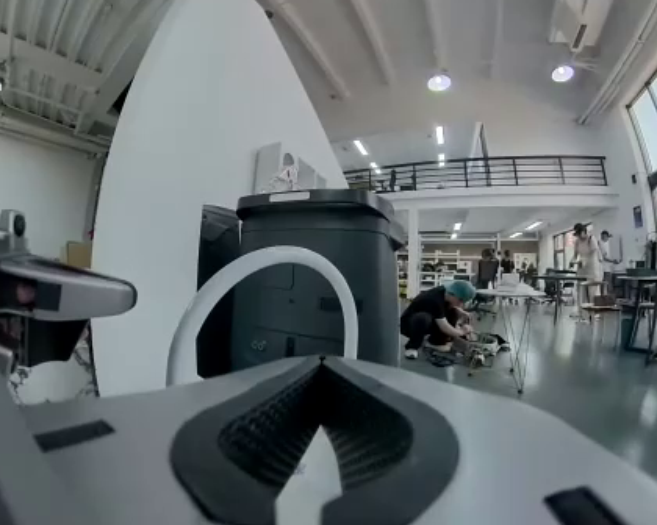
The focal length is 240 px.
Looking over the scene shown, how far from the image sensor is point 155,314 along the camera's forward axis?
1.655ft

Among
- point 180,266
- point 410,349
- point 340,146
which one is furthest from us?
point 340,146

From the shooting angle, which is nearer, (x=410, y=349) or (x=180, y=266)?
(x=180, y=266)

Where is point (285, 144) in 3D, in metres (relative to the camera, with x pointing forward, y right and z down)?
(2.017, -0.400, -1.095)

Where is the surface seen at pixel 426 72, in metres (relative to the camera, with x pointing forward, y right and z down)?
(4.305, 2.311, -4.391)

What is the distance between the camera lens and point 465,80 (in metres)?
4.157

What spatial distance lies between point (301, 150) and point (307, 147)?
167mm

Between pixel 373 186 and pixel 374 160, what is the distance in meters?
0.866

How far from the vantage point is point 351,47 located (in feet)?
13.174

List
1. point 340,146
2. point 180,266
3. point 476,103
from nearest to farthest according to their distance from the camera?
point 180,266 → point 476,103 → point 340,146

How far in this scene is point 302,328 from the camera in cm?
68.0

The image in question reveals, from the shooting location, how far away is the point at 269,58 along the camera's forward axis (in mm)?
1939

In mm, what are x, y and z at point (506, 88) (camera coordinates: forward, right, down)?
(3820, 4096, -3904)

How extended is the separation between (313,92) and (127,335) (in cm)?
677.1

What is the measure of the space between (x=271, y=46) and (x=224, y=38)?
6.950 ft

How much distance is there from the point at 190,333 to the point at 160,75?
2.271ft

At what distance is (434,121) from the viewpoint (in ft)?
15.840

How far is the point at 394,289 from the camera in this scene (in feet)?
2.452

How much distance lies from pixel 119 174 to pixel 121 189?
0.120 ft

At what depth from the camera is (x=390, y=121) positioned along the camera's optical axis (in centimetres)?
525.1

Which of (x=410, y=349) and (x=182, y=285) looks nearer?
(x=182, y=285)

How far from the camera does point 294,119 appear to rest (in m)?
2.361

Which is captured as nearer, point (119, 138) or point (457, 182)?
point (119, 138)
